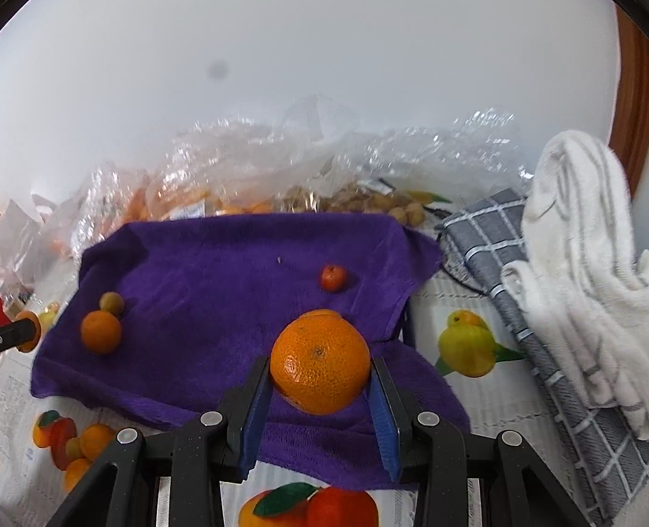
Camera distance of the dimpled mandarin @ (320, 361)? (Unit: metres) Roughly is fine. 0.10 metres
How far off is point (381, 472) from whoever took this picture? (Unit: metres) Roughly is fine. 0.12 metres
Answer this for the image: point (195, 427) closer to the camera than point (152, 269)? Yes
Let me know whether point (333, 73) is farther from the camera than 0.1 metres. Yes
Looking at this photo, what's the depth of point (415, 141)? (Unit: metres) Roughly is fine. 0.23 metres
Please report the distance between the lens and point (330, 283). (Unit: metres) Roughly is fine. 0.24 metres
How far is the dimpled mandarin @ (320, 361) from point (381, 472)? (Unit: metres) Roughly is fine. 0.08 metres
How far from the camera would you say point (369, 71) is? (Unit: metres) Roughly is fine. 0.29 metres
